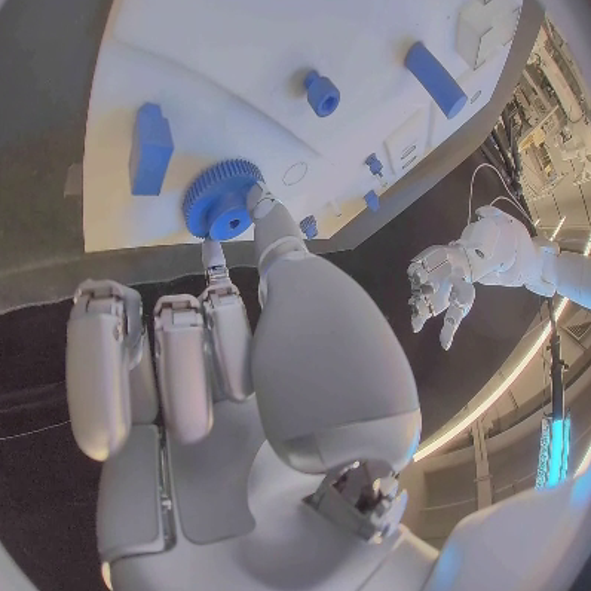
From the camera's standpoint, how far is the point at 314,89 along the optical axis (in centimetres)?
6.5

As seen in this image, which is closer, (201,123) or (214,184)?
(201,123)

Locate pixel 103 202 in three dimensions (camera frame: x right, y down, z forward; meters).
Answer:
(-0.104, -0.039, 0.072)

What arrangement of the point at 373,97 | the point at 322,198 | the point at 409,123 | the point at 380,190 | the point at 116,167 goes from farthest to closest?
the point at 380,190, the point at 322,198, the point at 409,123, the point at 373,97, the point at 116,167

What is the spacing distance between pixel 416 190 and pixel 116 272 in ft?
2.117

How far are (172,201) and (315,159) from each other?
0.113m

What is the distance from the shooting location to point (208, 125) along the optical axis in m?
0.077

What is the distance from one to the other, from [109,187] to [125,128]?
3.2cm

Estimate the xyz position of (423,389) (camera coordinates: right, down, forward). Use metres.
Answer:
(0.741, 0.438, 0.995)

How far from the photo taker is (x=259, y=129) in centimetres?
9.6

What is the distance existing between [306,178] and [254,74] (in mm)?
116

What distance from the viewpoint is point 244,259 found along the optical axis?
10.34 inches

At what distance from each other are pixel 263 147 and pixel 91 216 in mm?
111

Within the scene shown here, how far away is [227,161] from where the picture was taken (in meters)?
0.103

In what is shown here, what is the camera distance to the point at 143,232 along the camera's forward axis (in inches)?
4.33

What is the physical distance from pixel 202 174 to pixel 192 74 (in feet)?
0.165

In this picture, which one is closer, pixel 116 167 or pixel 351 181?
pixel 116 167

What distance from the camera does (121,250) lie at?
0.358 ft

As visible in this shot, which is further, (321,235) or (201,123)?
(321,235)

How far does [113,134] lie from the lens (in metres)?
0.050

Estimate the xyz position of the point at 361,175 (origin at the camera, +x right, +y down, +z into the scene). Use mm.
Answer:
(84, -115, 223)

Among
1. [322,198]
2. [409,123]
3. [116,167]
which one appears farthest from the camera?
[322,198]

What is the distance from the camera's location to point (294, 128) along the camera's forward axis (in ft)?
0.306
